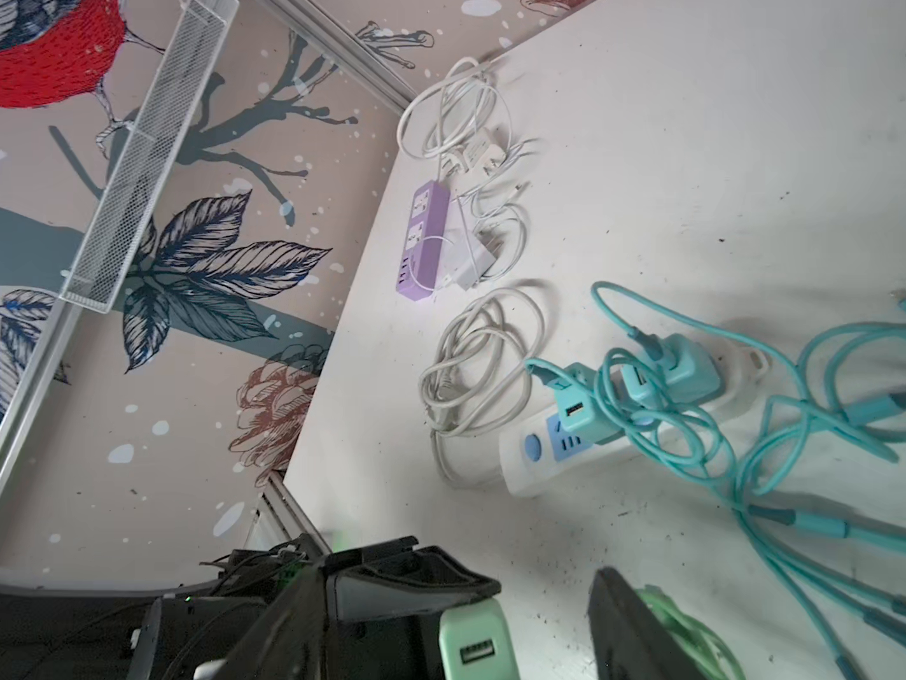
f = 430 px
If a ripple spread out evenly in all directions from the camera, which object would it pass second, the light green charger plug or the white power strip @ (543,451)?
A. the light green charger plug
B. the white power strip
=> B. the white power strip
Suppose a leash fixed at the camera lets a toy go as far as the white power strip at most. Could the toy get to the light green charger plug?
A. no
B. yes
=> B. yes
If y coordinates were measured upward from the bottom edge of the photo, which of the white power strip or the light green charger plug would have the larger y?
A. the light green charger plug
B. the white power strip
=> B. the white power strip
